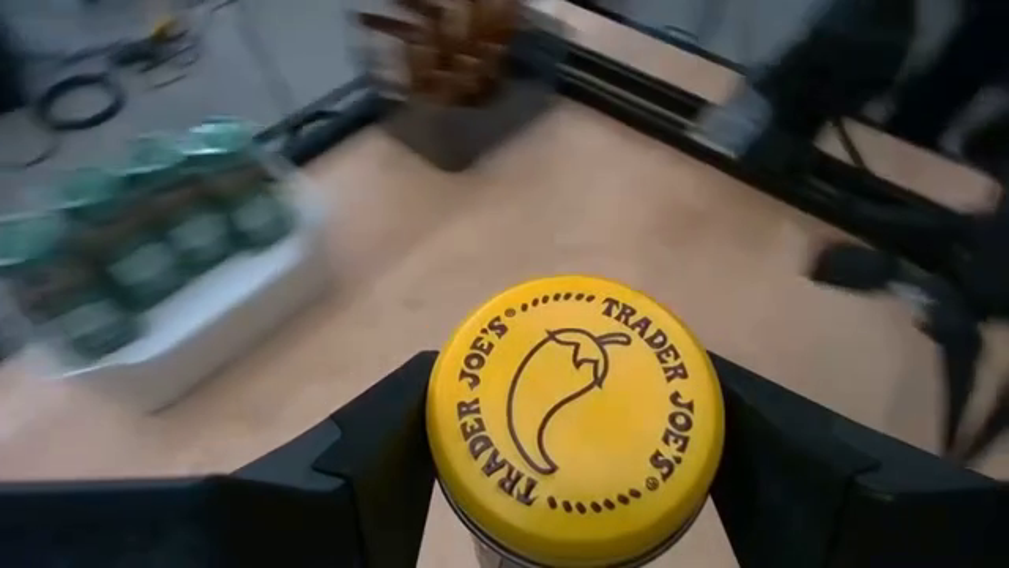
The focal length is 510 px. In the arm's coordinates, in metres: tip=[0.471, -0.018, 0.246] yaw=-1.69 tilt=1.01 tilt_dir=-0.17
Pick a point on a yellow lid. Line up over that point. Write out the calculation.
Yellow lid: at (576, 414)
Spot straight below the gripper: (555, 378)
Offset right in the image ≈ -0.002 m
Offset up in the image ≈ -0.020 m
Image right, in the arm's axes = (cos(yaw), sin(yaw)) = (cos(-1.69), sin(-1.69)) = (-0.119, -0.993)
Image up, in the arm's axes = (-sin(yaw), cos(yaw)) = (0.993, -0.119)
Move = offset right · image right + offset up · image up = -0.002 · (-0.119, -0.993) + (-0.020) · (0.993, -0.119) = (-0.020, 0.004) m
Goal = tip + move = (0.471, -0.018) + (-0.020, 0.004) = (0.451, -0.014) m
Length of the move = √((-0.020)² + 0.004²) = 0.02040 m
Lined up before the move (within 0.02 m)? 0.02040 ≥ 0.02, so no
